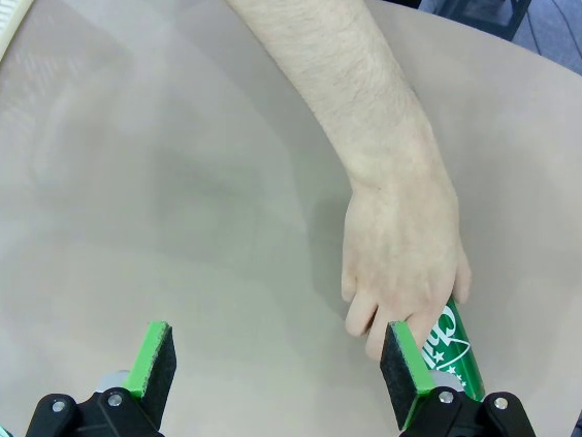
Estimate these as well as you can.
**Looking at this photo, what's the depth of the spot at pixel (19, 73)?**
14.7 inches.

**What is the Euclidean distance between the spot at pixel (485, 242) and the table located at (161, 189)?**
11.8 inches.

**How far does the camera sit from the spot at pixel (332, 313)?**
12.2 inches.

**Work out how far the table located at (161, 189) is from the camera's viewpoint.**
13.1 inches.

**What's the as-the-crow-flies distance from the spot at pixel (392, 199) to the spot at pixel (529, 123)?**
8.0 inches.

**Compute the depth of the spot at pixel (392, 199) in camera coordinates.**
9.4 inches.

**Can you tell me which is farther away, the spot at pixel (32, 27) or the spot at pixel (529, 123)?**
The spot at pixel (32, 27).

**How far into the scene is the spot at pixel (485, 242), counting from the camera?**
11.9 inches.

